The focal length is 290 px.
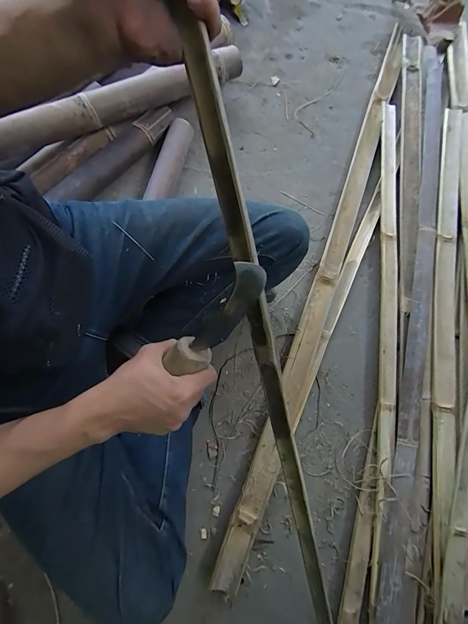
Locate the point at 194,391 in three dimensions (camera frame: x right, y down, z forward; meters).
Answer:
(-0.044, 0.090, 0.332)

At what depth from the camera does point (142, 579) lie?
39.9 cm

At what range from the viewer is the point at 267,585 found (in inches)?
22.94

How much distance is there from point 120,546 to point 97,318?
311 mm

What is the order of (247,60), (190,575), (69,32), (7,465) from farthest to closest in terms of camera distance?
(247,60) > (190,575) > (7,465) > (69,32)

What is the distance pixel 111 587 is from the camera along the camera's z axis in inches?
14.99

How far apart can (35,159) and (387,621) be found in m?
1.157

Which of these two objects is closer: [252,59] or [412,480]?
[412,480]

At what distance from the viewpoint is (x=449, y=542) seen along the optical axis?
56.7cm

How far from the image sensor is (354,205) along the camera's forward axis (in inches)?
29.25

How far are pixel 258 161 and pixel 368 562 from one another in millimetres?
940

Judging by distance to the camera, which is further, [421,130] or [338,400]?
[421,130]

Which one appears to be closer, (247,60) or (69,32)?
(69,32)

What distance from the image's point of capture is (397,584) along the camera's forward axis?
55.8cm

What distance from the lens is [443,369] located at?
0.650 m

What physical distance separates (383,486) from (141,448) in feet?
1.611

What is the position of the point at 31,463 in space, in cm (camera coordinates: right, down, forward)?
(-20.2, 15.1, 29.3)

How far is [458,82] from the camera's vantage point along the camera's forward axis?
2.690ft

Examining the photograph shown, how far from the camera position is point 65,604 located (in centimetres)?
55.1

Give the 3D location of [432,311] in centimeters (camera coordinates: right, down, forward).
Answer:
(46.7, -0.2, 69.2)

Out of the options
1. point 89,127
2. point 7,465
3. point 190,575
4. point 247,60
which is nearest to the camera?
point 7,465

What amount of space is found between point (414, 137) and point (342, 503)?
0.895 m

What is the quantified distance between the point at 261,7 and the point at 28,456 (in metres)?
1.261
